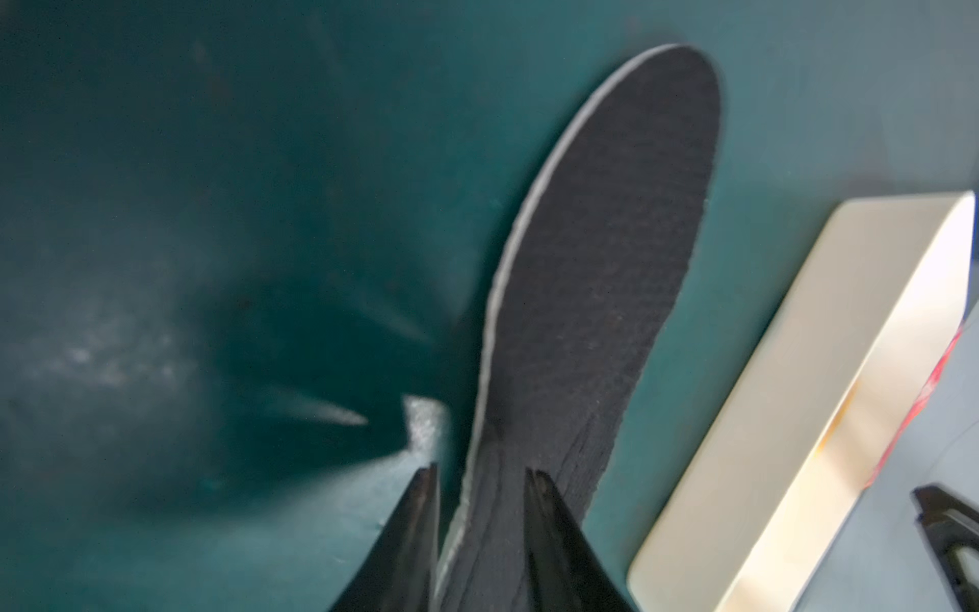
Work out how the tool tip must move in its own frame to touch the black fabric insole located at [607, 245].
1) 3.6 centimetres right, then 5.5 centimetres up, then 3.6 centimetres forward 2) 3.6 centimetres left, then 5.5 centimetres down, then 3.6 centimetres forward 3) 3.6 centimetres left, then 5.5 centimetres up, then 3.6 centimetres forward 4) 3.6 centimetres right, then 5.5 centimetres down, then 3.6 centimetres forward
1)

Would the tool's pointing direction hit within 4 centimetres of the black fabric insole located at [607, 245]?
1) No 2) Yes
1)

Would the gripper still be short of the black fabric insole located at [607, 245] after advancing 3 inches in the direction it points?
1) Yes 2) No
2)

